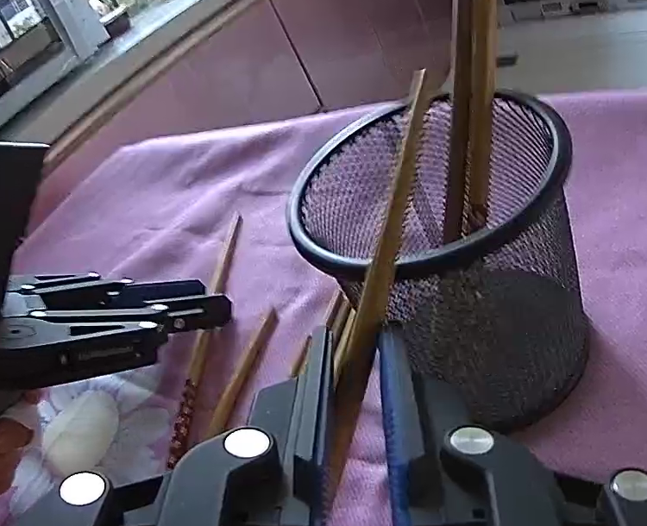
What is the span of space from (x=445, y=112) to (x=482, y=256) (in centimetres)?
7.6

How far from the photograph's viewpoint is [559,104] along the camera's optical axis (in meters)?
0.28

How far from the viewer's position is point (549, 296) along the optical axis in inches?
5.83

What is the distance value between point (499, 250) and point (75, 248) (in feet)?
1.43

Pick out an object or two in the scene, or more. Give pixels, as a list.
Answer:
- black mesh cup (460,272)
- light chopstick (395,203)

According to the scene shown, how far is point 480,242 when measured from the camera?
12.0 centimetres

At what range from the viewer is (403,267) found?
0.412 ft

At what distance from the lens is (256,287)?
30.6 cm

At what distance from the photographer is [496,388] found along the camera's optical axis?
0.544 feet

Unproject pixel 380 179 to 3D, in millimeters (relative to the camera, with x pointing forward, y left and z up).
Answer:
(189, -21, 30)

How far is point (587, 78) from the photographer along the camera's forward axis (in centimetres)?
159.0

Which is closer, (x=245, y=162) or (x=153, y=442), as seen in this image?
(x=153, y=442)

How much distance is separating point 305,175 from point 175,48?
802 millimetres

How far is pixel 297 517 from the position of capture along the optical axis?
0.219 feet

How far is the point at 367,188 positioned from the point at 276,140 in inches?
9.43

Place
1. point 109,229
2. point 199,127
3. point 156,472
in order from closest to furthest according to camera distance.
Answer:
1. point 156,472
2. point 109,229
3. point 199,127

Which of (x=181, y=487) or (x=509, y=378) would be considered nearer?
(x=181, y=487)

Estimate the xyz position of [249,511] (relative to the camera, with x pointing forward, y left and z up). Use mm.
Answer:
(68, 11, -35)
